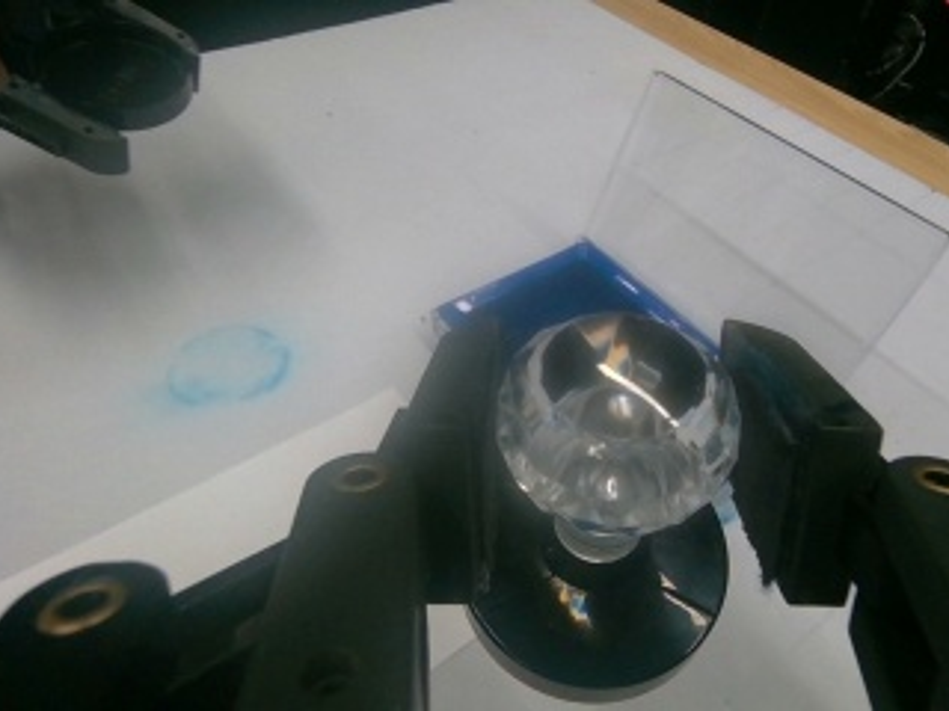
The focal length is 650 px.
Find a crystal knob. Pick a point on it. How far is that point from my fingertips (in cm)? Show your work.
Where the fingertips would meet: at (609, 404), depth ~ 11.2 cm
Crystal knob: at (618, 410), depth ~ 8.3 cm
Forward = object depth - fingertip depth = 8.3 - 11.2 = -2.9 cm
Right of the fingertips ~ -0.1 cm
Down from the fingertips ~ -0.1 cm
Total distance = sqrt(forward**2 + right**2 + down**2) = sqrt((-2.9)**2 + (-0.1)**2 + (-0.1)**2) = 2.9 cm
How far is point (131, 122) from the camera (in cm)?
25.4
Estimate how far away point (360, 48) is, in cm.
47.1
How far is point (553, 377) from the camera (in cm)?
8.6
